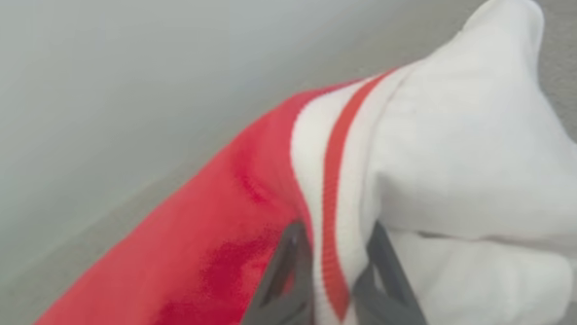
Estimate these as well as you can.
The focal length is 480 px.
Looking at this photo, is the spot at x=49, y=119 farther from the camera than the spot at x=35, y=291? Reply YES or NO. YES.
Camera distance of the spot at x=361, y=4? (in centimeters) Number only. 57.3
How far apart, point to point, are the spot at x=49, y=119 and the spot at x=251, y=42? (in centimeters) Number only. 21.2
Work out which of the spot at x=412, y=44 and the spot at x=213, y=18 is closer to the camera. spot at x=412, y=44
What's the as-the-crow-flies distance from the spot at x=412, y=44 to the spot at x=193, y=69? (in centimeters) Number only. 24.5
What's the z-distance of the spot at x=251, y=42 from the camera? (in centimeters) Number only. 53.4
please estimate depth for the spot at x=193, y=69
(in centimeters) Number only. 52.2
